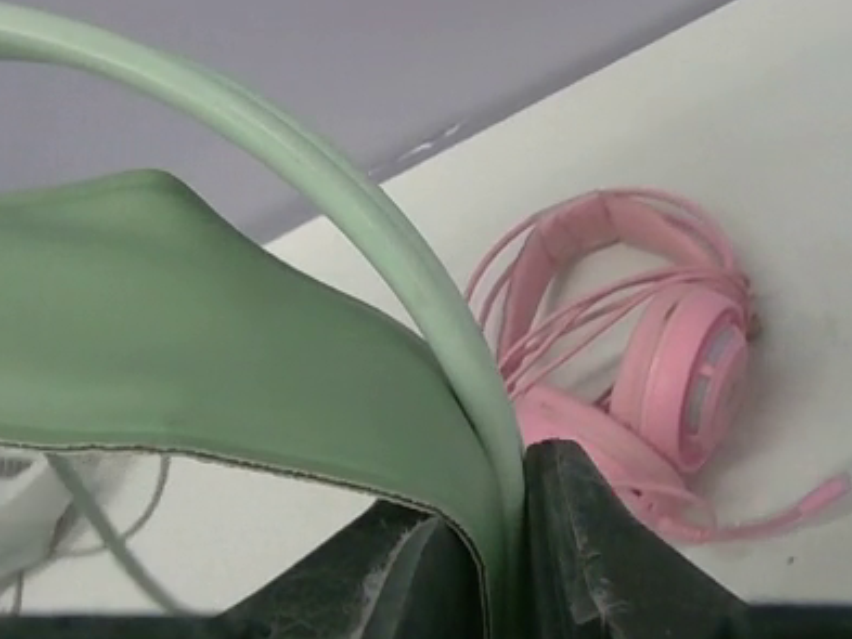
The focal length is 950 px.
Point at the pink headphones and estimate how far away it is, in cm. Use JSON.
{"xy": [649, 432], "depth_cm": 47.2}
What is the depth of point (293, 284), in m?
0.12
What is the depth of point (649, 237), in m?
0.58
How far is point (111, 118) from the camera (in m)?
0.59
